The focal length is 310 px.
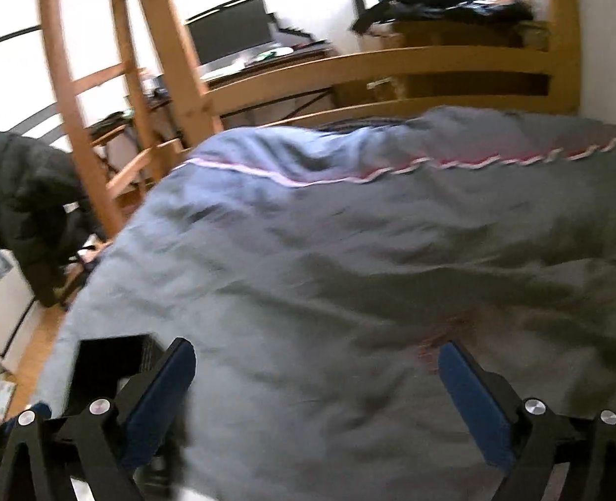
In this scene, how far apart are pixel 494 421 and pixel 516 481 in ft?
0.083

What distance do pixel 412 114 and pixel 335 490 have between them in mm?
788

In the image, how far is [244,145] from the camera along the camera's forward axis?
56.3 cm

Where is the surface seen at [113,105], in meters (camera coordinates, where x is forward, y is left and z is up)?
(1.835, 1.528, 1.140)

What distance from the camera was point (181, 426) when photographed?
0.871 feet

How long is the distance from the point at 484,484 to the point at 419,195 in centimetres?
37.3

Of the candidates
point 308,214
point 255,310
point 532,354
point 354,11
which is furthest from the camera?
point 354,11

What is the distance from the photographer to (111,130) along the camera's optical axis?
4.782 ft

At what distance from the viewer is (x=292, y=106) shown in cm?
184.3

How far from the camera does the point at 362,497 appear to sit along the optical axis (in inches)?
7.29

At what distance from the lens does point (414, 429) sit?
22.1cm

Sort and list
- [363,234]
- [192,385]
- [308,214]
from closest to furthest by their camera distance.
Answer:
1. [192,385]
2. [363,234]
3. [308,214]

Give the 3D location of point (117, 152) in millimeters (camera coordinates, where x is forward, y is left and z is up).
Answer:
(2033, 1539, 795)

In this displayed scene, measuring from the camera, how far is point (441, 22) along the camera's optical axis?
0.593 metres

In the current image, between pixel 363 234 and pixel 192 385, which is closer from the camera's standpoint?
pixel 192 385

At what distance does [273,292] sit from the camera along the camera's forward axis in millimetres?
345

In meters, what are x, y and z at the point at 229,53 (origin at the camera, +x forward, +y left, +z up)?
(1.509, 0.473, 1.172)

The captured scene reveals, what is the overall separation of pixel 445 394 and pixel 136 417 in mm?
256

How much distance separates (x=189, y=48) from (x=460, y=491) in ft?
3.209

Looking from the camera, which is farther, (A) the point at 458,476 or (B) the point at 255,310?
(B) the point at 255,310

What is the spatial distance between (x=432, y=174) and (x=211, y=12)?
5.842 ft

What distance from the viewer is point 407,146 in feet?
1.658

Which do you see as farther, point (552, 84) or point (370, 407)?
point (552, 84)
